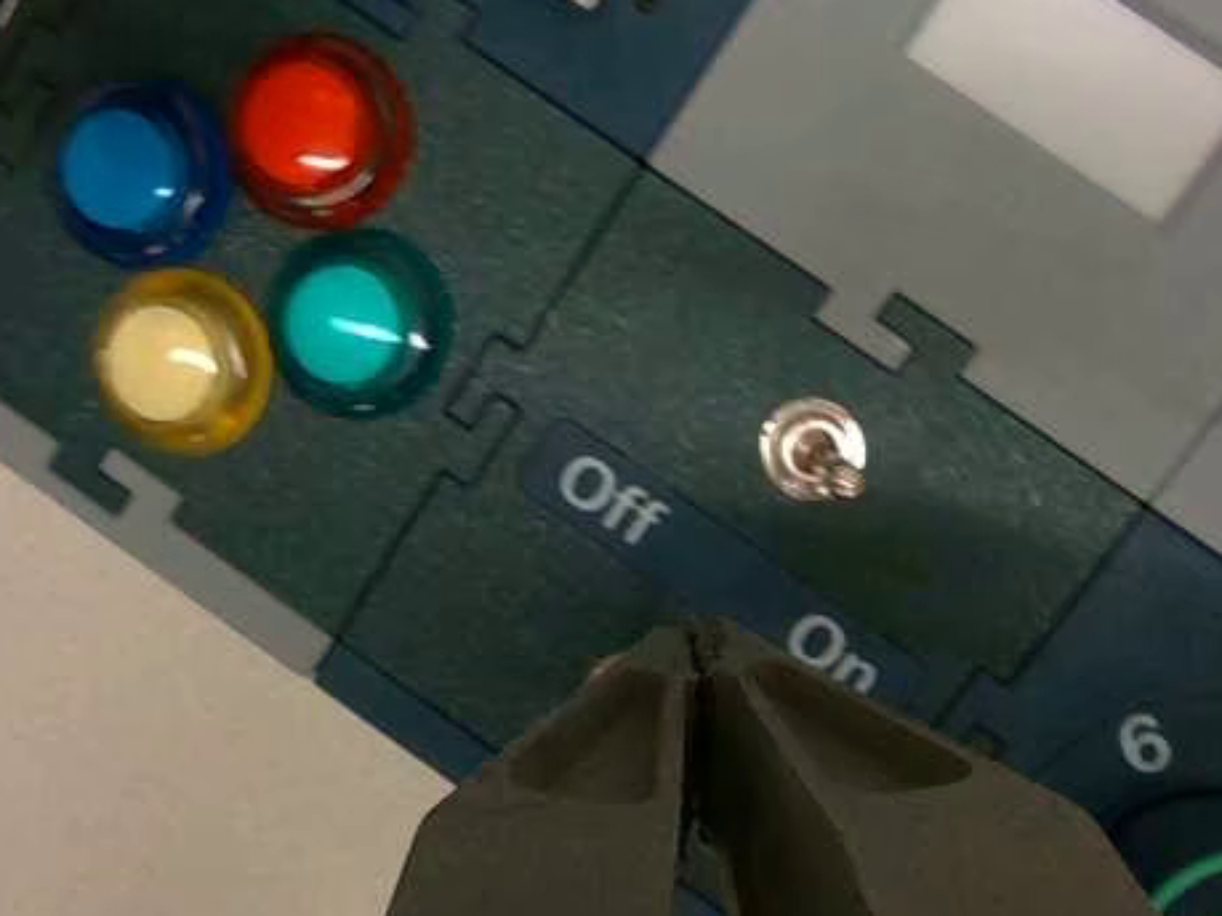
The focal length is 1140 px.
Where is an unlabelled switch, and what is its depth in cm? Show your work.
Pixel: (813, 448)
Opposite edges: (760, 450), (866, 450)
Apparent span = 866 − 760 = 106 px
Real span ≈ 1.8 cm
Distance = focal length × real span ÷ apparent span = 1140 × 1.8 ÷ 106 = 19.4 cm
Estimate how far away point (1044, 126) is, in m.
0.183
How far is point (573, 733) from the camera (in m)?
0.101
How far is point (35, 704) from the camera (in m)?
0.313
